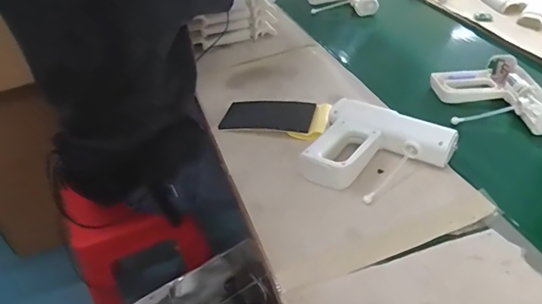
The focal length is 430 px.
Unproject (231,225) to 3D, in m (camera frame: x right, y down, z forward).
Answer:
(-0.110, 0.203, 1.181)

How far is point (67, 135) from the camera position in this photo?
0.924 meters

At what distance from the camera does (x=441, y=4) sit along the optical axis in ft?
4.245

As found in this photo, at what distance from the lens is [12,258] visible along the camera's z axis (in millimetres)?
1547

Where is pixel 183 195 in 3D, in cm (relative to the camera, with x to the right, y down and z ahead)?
(-20.7, 10.1, 101.2)

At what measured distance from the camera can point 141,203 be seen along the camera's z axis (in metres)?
1.003

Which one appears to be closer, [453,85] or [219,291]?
[453,85]

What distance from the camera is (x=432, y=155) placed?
2.271 ft

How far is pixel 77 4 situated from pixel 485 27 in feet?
3.276

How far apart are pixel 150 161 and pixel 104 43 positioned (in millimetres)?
312

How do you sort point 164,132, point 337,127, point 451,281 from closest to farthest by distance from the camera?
point 451,281 → point 337,127 → point 164,132

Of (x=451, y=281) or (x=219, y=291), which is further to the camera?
(x=219, y=291)

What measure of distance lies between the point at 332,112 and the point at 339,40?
737 mm

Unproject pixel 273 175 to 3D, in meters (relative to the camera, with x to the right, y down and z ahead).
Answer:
(0.005, 0.039, 0.705)

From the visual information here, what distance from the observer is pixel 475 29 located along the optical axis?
1174mm

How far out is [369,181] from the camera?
2.313 feet

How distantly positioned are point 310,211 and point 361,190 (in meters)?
0.094

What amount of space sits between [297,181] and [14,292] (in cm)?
137.5

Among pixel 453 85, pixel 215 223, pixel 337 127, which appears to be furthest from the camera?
pixel 215 223

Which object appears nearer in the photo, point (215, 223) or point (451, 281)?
point (451, 281)

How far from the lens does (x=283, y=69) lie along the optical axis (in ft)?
3.318

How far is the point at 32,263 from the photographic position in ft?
5.143

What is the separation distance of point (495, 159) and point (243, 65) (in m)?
0.598
